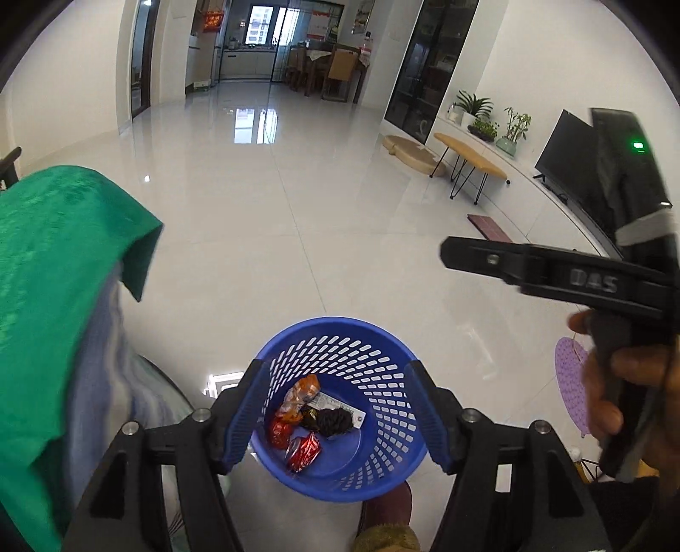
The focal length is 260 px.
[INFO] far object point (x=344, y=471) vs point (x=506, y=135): Point (x=506, y=135).
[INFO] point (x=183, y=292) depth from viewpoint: 63 cm.
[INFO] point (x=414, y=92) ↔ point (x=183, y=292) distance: 248 cm.
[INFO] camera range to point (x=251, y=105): 206 cm.
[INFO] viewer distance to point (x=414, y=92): 180 cm.
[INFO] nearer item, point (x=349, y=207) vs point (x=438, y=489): Point (x=438, y=489).
